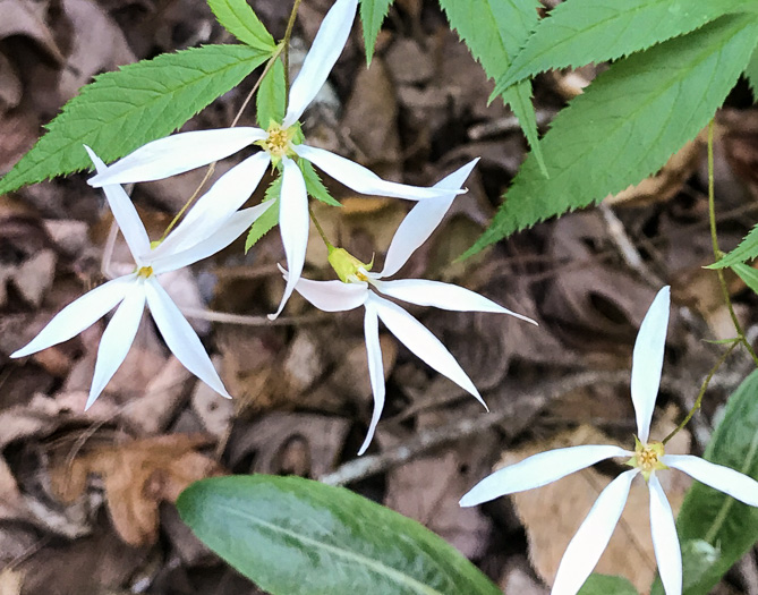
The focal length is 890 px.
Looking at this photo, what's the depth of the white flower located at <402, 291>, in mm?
99 millimetres or so.
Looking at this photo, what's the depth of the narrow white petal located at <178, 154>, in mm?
88 millimetres or so.
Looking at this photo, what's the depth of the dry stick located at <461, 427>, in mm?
145 millimetres or so.
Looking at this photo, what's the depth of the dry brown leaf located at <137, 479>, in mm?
138 millimetres or so.
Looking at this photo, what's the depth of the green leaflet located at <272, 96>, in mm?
100 millimetres or so.
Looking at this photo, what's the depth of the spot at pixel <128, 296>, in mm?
97 millimetres or so.
